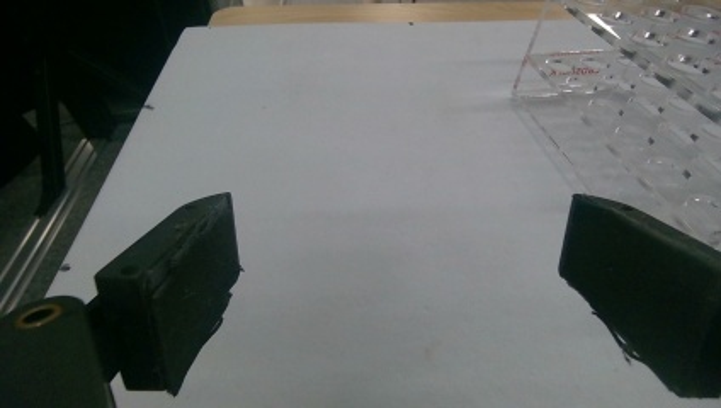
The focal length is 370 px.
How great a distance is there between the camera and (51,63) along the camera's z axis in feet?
3.235

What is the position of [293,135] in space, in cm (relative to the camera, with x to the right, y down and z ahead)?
(-4.1, -4.3, 22.8)

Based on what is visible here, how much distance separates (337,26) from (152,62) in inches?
42.55

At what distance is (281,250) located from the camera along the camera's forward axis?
170 mm

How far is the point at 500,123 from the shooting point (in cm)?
24.0

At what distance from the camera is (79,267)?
162mm

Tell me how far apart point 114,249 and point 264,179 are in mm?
77

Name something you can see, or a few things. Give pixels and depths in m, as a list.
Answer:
- smooth white table (366, 170): 0.208 m

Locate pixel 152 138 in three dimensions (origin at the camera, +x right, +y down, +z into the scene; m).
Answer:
(-0.127, -0.040, 0.223)

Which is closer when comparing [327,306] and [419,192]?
[327,306]

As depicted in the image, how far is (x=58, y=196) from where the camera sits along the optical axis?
104.9cm

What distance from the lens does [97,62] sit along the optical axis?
1.063 m

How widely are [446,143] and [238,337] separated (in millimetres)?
157

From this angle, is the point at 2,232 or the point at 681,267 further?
the point at 2,232

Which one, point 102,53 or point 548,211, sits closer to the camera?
point 548,211

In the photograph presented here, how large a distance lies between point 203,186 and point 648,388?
0.214m

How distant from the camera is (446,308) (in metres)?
0.154

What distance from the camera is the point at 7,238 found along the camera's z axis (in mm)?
955
